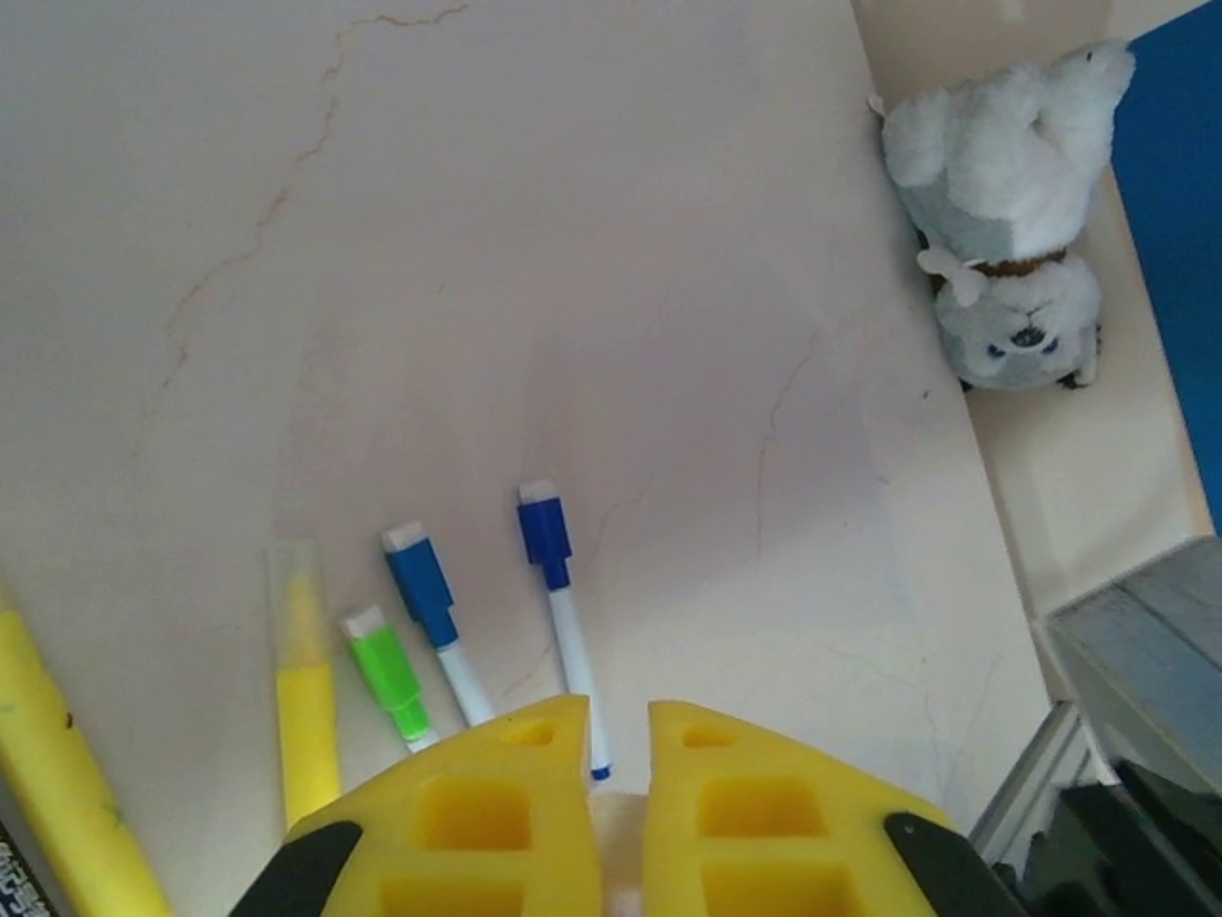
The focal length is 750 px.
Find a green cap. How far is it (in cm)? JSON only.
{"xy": [375, 644], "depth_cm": 22.2}
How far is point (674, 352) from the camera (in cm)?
36.0
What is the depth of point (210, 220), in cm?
22.5
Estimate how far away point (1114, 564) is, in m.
0.590
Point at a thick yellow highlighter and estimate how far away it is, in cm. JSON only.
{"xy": [294, 572], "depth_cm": 21.7}
